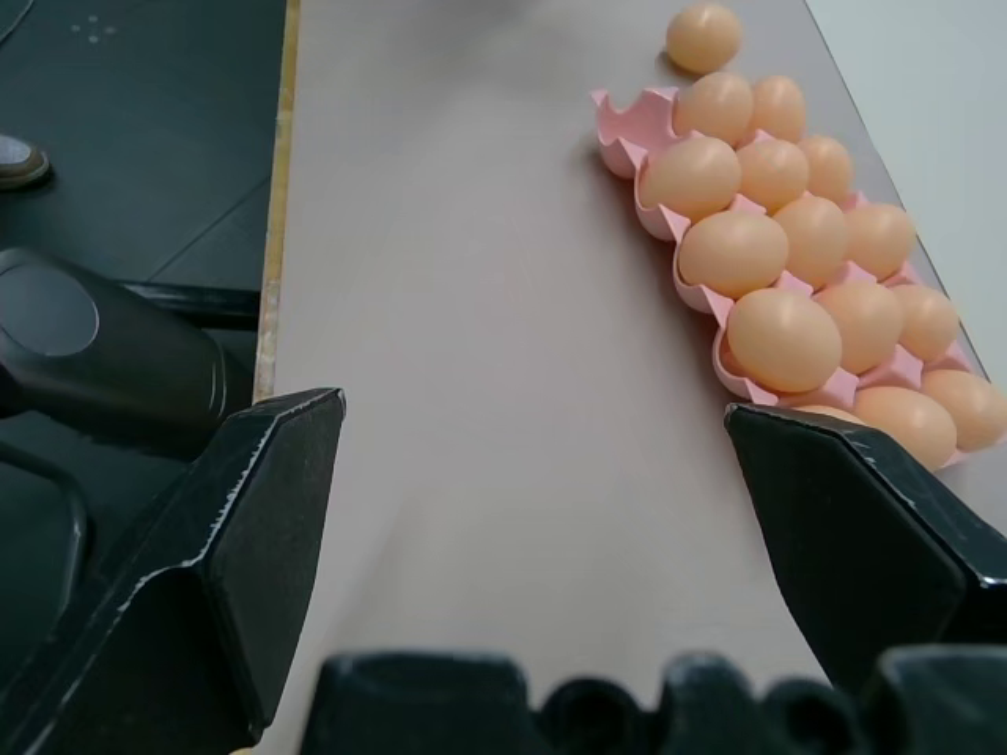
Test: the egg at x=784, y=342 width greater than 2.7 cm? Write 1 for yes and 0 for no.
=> 1
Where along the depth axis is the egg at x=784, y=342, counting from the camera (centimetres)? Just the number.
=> 24.6
